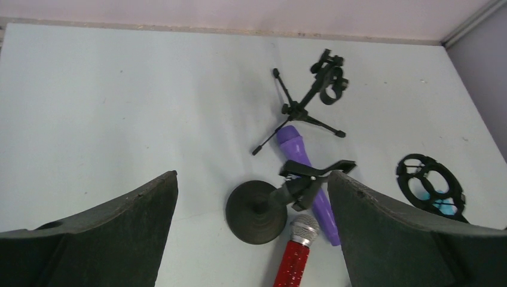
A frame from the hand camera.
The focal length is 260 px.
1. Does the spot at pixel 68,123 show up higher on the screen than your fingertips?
Yes.
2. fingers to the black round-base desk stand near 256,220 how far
It measures 30.6 cm.
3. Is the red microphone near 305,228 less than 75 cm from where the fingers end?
yes
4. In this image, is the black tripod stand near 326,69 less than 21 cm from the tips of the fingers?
no
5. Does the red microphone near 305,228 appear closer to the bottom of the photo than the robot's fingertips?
Yes.
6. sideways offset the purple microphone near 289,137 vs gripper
Roughly 6.6 cm right.
